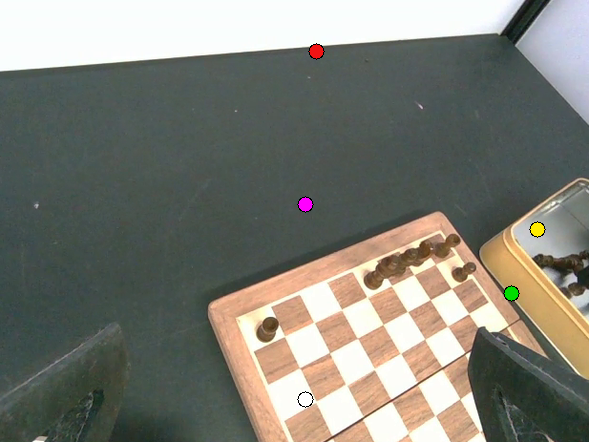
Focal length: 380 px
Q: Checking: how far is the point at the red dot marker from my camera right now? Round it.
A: 59 centimetres
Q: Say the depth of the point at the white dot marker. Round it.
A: 31 centimetres
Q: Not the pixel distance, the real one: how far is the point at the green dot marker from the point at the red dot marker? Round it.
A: 44 centimetres
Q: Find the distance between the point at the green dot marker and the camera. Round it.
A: 43 centimetres
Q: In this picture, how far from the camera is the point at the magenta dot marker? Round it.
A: 44 centimetres
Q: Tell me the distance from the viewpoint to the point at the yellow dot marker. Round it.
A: 49 centimetres
